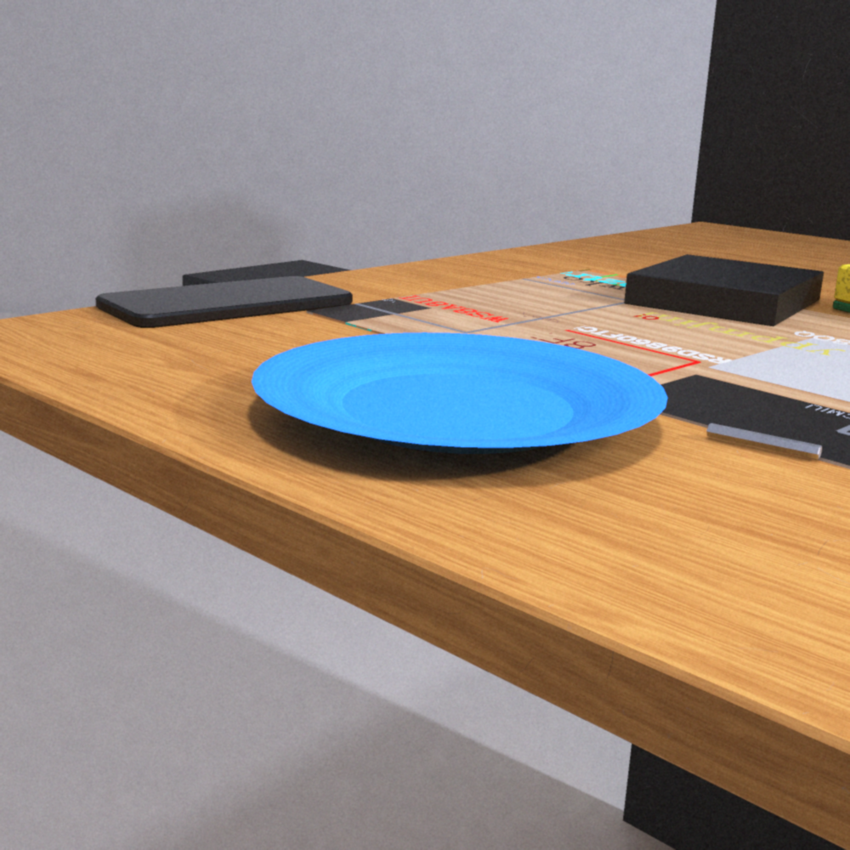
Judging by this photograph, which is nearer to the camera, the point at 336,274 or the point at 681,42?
the point at 336,274

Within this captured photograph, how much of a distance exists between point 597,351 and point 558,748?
116.8 cm

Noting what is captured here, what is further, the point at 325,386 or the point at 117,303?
the point at 117,303

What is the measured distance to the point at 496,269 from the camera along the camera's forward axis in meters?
0.861

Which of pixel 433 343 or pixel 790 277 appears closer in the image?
pixel 433 343

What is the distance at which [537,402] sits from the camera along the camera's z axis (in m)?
0.492

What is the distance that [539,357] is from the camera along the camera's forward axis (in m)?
0.539

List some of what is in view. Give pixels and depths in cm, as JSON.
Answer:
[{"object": "phone", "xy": [220, 301], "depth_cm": 66.4}]

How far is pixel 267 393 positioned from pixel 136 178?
3.812 m

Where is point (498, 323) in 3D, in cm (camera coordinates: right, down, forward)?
(4.6, -6.3, 66.6)

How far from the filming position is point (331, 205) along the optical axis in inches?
152.33

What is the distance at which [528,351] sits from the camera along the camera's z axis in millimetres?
546

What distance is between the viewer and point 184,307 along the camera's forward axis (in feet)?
2.112

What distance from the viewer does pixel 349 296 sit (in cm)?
70.3

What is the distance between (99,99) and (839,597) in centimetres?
405.9

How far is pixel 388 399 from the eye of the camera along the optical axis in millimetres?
488

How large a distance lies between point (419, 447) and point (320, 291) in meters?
0.300

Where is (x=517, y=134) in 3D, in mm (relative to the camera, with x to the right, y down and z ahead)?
(314, -988, 3647)
